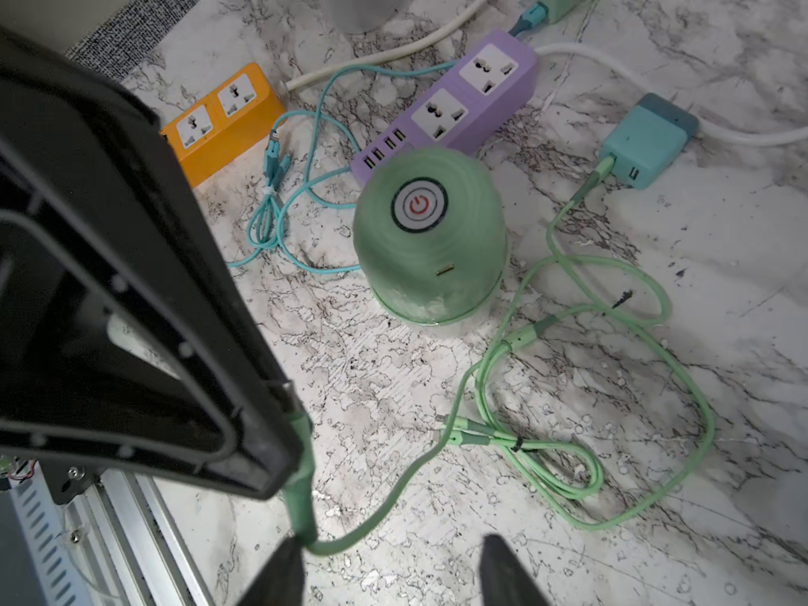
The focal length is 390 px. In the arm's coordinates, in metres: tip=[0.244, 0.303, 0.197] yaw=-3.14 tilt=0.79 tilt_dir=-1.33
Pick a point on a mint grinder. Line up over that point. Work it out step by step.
Mint grinder: pixel (430, 235)
Spot straight below the gripper: (458, 501)
Offset right in the image ≈ 0.000 m
Offset up in the image ≈ 0.123 m
Image right, in the arm's axes = (cos(yaw), sin(yaw)) = (cos(-3.14), sin(-3.14)) = (-1.000, -0.002)
Image up, in the arm's axes = (-sin(yaw), cos(yaw)) = (0.002, -1.000)
Move = offset right · image right + offset up · image up = 0.000 · (-1.000, -0.002) + 0.123 · (0.002, -1.000) = (0.000, -0.123) m
New position = tip + move = (0.244, 0.303) + (0.000, -0.123) = (0.244, 0.180) m
Length of the move = √(0.000² + (-0.123)²) = 0.123 m
Lined up already (within 0.02 m)? 0.123 ≥ 0.02, so no
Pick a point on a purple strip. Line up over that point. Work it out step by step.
Purple strip: pixel (478, 92)
Spot straight below the gripper: (458, 501)
Offset right in the image ≈ 0.029 m
Offset up in the image ≈ 0.281 m
Image right, in the arm's axes = (cos(yaw), sin(yaw)) = (cos(-3.14), sin(-3.14)) = (-1.000, -0.002)
Image up, in the arm's axes = (-sin(yaw), cos(yaw)) = (0.002, -1.000)
Move = offset right · image right + offset up · image up = 0.029 · (-1.000, -0.002) + 0.281 · (0.002, -1.000) = (-0.028, -0.281) m
New position = tip + move = (0.244, 0.303) + (-0.028, -0.281) = (0.216, 0.022) m
Length of the move = √((-0.028)² + (-0.281)²) = 0.282 m
Lined up already (within 0.02 m)? 0.282 ≥ 0.02, so no
